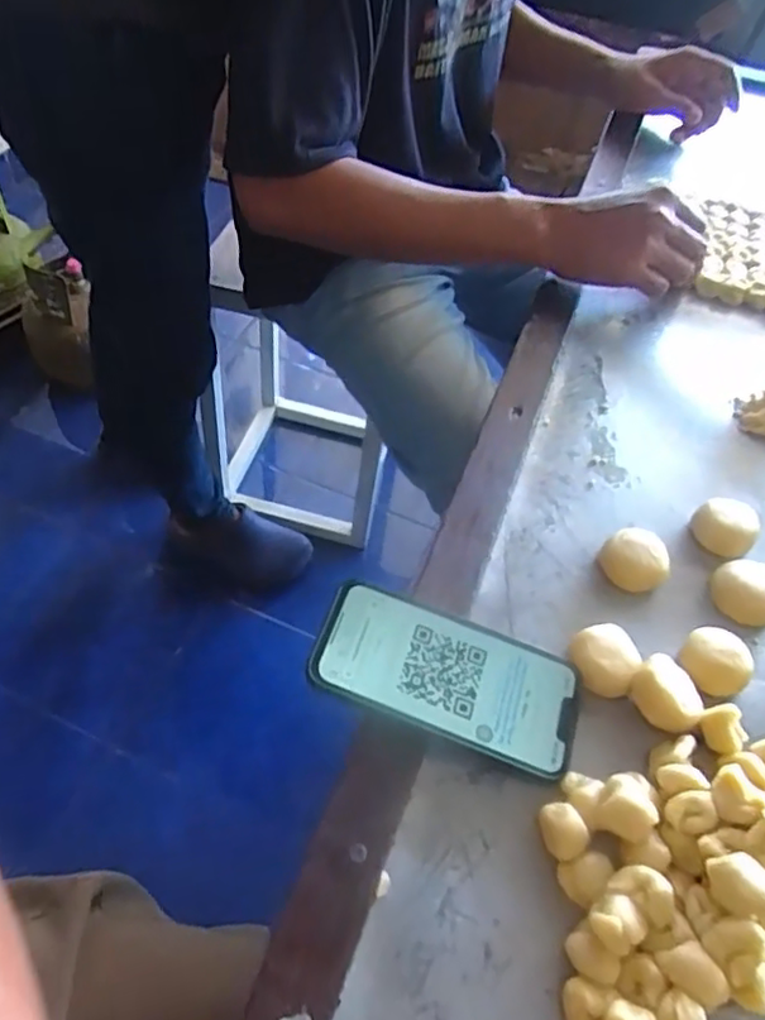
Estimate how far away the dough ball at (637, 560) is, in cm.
46.5
